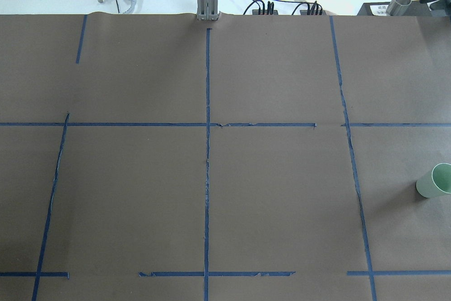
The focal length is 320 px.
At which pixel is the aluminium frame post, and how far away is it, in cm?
(206, 10), 99.2 cm
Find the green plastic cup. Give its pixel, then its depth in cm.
(444, 179), 80.6 cm
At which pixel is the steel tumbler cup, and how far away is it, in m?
(394, 8), 1.078 m
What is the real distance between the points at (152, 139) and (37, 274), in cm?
43.3
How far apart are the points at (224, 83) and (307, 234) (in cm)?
49.0
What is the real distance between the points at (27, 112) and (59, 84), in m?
0.121
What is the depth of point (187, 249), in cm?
77.3
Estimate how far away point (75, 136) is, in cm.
88.1
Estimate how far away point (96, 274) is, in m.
0.755
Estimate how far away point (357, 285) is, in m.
0.753
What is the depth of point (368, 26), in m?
1.025
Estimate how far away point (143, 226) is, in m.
0.795
